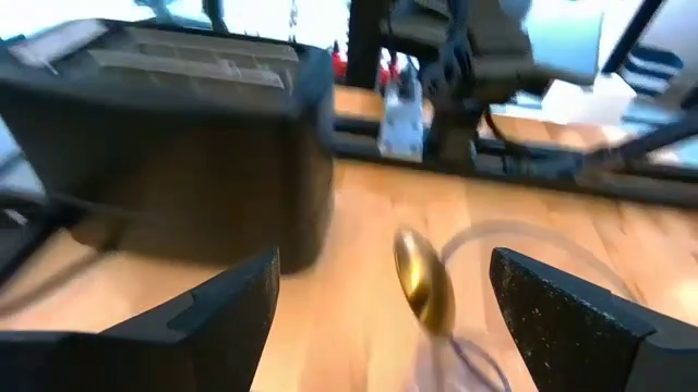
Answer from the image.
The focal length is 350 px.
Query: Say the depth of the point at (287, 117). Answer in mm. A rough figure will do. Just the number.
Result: 209
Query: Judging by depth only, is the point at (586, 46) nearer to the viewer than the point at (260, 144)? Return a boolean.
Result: false
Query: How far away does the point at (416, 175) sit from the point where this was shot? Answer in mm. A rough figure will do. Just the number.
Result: 423
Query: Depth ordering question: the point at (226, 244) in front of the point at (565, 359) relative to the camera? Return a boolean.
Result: false
